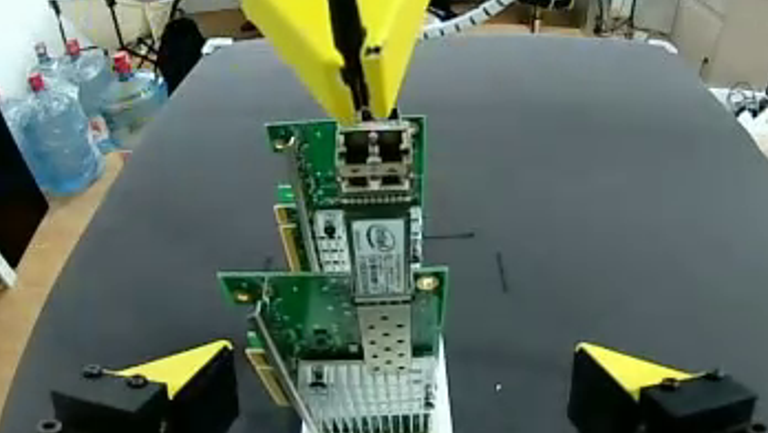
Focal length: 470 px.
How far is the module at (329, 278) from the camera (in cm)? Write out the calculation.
Physical size ≈ 6.6 cm
Endpoints: (219, 278), (446, 278)
Size in pixels = 446 - 219 = 227 px
Depth = focal length × physical size / size in pixels = 470 × 6.6 / 227 = 13.7 cm
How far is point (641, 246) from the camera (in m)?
0.323
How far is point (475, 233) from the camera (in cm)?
33.9
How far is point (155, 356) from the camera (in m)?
0.255
